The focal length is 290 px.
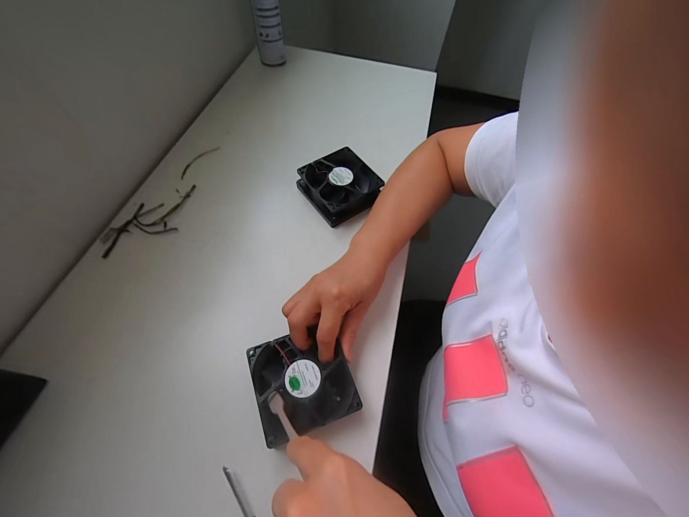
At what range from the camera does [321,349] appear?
295 mm

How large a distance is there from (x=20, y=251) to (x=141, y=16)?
0.59 m

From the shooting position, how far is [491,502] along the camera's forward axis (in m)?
0.22

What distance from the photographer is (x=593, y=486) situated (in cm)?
16.5

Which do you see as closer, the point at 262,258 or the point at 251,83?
the point at 262,258

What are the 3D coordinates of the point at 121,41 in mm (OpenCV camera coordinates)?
(-527, -513, 686)

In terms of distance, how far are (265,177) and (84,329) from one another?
304 mm

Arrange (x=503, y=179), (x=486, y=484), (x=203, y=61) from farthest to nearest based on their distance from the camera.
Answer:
(x=203, y=61) > (x=503, y=179) > (x=486, y=484)

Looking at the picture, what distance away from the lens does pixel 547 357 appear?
21.4cm

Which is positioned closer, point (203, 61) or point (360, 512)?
point (360, 512)

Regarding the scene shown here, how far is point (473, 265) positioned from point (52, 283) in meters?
0.49

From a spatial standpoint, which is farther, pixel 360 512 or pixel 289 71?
pixel 289 71

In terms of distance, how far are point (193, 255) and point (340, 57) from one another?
54.9 cm

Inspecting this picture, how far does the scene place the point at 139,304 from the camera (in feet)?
1.20

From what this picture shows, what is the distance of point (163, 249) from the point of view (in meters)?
0.38

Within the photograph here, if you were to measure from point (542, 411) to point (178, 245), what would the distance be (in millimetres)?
420

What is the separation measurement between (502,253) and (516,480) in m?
0.18

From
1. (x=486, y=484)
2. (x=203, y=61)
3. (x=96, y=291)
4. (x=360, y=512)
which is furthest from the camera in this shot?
(x=203, y=61)

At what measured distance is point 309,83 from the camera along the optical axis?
700mm

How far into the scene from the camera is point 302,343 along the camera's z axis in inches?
11.74

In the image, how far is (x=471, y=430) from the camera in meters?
0.25

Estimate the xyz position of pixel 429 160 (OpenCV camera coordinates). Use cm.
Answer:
(11.6, -13.6, 40.3)

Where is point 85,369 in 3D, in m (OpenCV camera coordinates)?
(-0.298, 0.127, 0.334)
